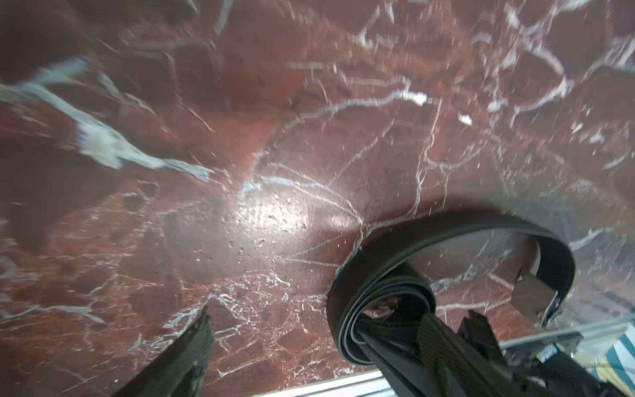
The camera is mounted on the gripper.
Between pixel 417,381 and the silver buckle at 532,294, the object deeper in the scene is the silver buckle at 532,294.
